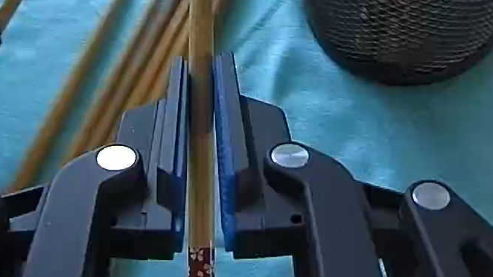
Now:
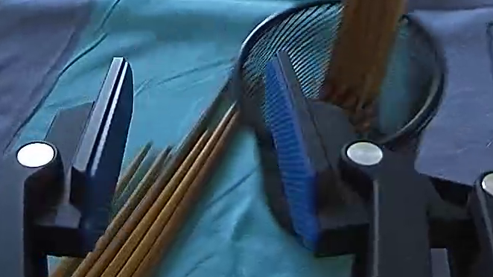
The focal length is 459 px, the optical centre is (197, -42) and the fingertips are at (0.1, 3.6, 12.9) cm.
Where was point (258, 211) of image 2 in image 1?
[305, 52]
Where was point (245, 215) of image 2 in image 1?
[286, 60]
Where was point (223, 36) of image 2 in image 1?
out of view
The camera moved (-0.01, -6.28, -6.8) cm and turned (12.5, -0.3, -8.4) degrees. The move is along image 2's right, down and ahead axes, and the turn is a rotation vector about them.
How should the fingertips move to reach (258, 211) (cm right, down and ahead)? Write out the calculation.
Same point in image 1: (305, 52)
Lens distortion: too large to triangulate
Depth by eye ≈ 21.3 cm
Right of the camera ≈ 3.2 cm
Down from the camera ≈ 13.3 cm
Offset = (right, down, depth) - fingertips = (3.2, 13.3, 21.3) - (0.1, 3.6, 12.9) = (3.1, 9.7, 8.4) cm
Would the fingertips close on that exact spot? no
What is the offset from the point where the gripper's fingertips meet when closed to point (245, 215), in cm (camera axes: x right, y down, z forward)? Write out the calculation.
Same point in image 1: (286, 60)
Lens distortion: too large to triangulate
Depth by eye ≈ 21.2 cm
Right of the camera ≈ 2.5 cm
Down from the camera ≈ 13.5 cm
Offset = (right, down, depth) - fingertips = (2.5, 13.5, 21.2) - (0.1, 3.6, 12.9) = (2.4, 9.9, 8.3) cm
Would the fingertips close on that exact spot? no
